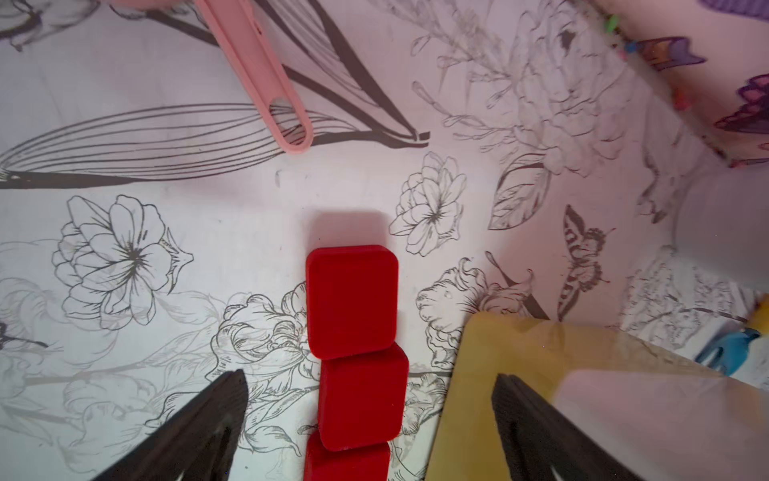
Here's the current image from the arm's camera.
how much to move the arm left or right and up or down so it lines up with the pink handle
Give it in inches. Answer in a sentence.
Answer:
2.1 in left and 3.7 in up should do it.
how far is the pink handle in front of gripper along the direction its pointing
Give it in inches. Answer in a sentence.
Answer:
I'd say 3.8 in.
